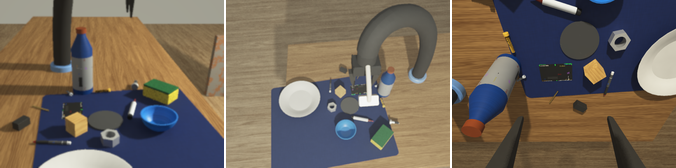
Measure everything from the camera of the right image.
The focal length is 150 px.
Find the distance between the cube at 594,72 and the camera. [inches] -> About 14.1in
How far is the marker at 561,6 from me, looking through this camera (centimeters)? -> About 29.2cm
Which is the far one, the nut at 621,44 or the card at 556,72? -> The card
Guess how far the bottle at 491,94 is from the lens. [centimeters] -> About 26.4cm
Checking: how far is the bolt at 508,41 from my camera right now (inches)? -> About 13.4in
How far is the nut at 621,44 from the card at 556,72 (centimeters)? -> About 17.4cm
